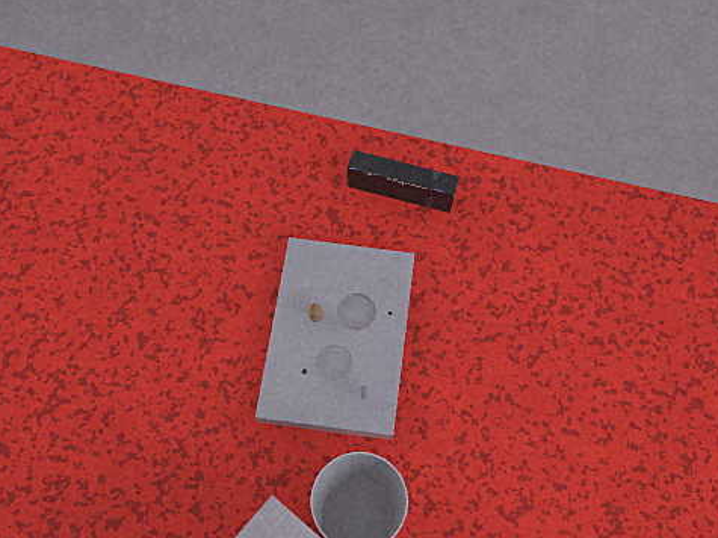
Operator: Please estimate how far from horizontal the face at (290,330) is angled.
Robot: 0 degrees.
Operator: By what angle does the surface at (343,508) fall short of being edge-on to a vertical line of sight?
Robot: 90 degrees.
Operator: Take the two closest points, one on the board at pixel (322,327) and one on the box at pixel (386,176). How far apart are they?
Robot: 0.064 m.
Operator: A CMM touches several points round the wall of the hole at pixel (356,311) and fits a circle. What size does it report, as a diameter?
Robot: 0.039 m.
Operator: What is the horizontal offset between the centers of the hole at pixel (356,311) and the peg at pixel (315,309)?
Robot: 0.039 m.
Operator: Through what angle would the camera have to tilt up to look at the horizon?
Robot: 65 degrees.
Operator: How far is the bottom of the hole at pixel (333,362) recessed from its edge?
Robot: 0.004 m.
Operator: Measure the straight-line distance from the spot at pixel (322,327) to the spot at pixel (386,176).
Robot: 0.169 m.
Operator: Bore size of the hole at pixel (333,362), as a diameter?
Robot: 0.035 m.
